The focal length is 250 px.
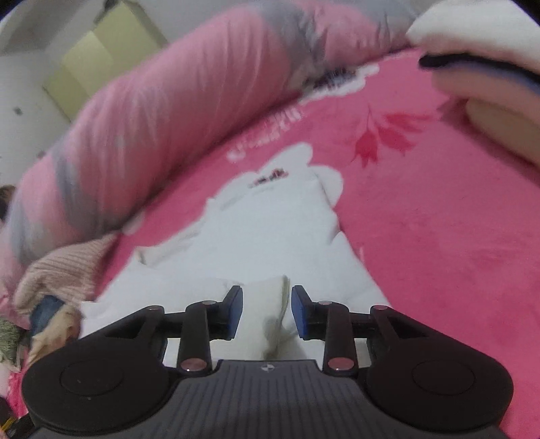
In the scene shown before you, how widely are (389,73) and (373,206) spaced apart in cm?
39.5

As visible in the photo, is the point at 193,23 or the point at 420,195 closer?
the point at 420,195

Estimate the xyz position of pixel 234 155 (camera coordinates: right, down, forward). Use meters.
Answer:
(-0.067, -0.152, 0.479)

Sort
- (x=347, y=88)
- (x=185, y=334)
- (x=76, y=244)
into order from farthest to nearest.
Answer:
1. (x=76, y=244)
2. (x=347, y=88)
3. (x=185, y=334)

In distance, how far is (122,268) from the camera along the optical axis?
0.458 metres

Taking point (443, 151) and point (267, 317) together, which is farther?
point (443, 151)

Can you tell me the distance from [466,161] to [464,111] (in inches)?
4.40

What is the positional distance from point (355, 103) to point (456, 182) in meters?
0.270

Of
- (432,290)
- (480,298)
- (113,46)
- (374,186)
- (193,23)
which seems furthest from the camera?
(193,23)

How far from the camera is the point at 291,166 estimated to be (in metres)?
0.355

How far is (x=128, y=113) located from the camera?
1.344 feet

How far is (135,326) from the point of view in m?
0.076

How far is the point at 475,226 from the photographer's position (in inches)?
6.27

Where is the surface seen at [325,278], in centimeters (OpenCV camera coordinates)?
(4.4, 3.5, 19.0)

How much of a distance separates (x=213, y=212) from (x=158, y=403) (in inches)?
13.37

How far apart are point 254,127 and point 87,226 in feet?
1.573

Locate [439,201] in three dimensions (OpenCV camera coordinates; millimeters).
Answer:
(159, -30, 196)

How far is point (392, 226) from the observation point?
0.209 m

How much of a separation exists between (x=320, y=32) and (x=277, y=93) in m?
0.199

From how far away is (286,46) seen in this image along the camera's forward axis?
17.10 inches

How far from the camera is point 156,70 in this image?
0.395 m

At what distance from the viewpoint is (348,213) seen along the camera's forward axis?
24.9 cm

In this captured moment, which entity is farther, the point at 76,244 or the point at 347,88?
the point at 76,244
